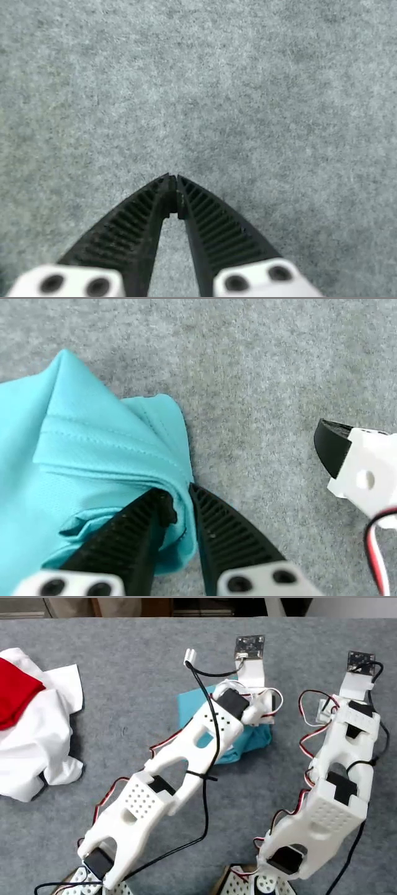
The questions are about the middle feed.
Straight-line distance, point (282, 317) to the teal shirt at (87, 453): 22.8 cm.
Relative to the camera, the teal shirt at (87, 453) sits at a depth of 12.4 cm.
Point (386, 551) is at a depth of 25.7 cm.
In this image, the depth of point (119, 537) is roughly 9.2 cm.
